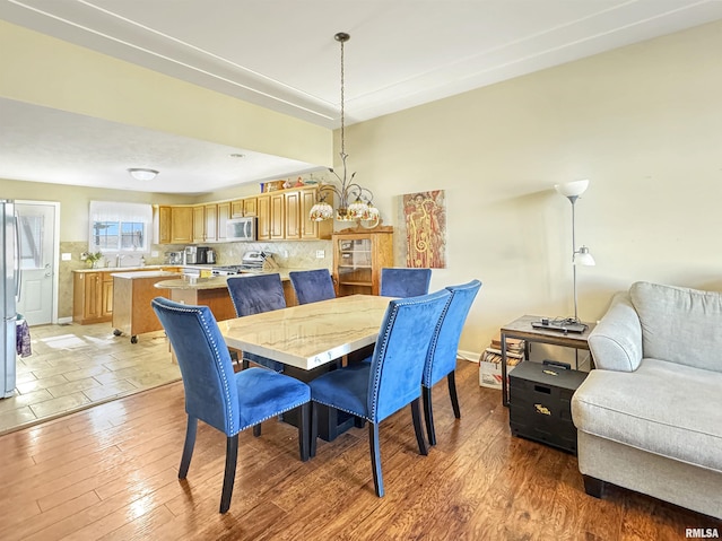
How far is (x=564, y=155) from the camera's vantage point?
3.07 meters

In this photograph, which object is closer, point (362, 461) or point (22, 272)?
point (362, 461)

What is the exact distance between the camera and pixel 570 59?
298cm

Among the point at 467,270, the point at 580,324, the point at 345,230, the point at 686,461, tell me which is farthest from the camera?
the point at 345,230

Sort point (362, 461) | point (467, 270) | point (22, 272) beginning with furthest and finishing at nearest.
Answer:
1. point (22, 272)
2. point (467, 270)
3. point (362, 461)

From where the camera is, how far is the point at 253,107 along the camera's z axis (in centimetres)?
380

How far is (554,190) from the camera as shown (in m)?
3.12

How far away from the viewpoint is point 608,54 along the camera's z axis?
2851 millimetres

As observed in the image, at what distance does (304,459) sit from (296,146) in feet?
11.4

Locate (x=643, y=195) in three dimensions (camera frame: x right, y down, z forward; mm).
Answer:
(2196, -579, 2736)

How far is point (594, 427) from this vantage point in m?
1.66

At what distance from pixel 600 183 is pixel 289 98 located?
3.05m

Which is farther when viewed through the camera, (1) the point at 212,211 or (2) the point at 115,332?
(1) the point at 212,211

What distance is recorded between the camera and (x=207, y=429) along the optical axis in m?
2.41

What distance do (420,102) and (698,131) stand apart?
2374mm

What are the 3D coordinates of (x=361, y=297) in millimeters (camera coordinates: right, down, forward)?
(0, 253, 3273)

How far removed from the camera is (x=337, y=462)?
2021 millimetres

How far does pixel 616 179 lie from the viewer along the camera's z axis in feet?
9.32

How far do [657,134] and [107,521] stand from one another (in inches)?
164

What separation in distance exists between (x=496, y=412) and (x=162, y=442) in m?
2.31

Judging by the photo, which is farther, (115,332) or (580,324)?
(115,332)

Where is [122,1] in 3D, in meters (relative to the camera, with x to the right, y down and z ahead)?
(-1.50, -1.69, 2.20)

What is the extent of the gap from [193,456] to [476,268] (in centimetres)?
290
